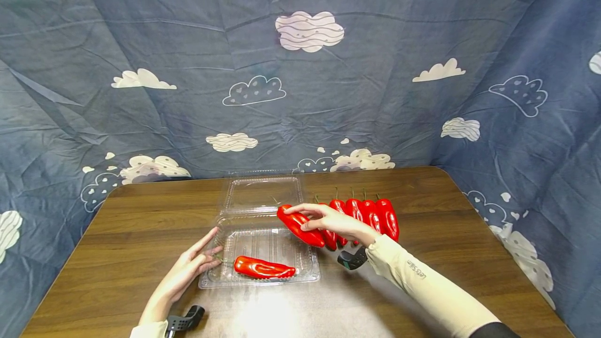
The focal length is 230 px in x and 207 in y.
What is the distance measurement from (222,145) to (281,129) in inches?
6.26

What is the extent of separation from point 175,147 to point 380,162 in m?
0.566

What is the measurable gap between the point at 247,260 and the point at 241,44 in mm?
461

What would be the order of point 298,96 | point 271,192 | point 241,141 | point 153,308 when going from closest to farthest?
point 153,308 < point 298,96 < point 241,141 < point 271,192

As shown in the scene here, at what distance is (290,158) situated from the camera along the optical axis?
65.9 cm

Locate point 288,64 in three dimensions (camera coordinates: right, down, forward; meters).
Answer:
(-0.009, -0.234, 0.460)

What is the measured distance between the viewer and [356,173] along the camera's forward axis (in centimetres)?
69.5

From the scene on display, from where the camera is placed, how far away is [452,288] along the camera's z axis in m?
0.320

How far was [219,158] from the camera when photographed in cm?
62.0

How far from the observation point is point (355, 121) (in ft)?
1.845

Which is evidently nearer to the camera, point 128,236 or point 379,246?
point 379,246

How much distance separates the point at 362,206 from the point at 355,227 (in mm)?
187

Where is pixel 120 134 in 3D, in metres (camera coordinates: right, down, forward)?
(-0.420, -0.093, 0.557)

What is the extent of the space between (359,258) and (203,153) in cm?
46.2

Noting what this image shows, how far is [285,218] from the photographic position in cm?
46.6

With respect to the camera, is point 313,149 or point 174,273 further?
point 313,149

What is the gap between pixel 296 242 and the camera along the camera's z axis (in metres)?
0.535

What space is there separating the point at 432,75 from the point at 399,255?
39.7 cm

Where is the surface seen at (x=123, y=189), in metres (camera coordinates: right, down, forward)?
(-0.483, 0.066, 0.650)

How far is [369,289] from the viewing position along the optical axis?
46.2cm

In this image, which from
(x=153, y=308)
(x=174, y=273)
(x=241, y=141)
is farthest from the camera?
(x=241, y=141)

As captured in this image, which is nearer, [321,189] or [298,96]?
[298,96]

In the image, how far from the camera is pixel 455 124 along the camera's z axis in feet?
2.014
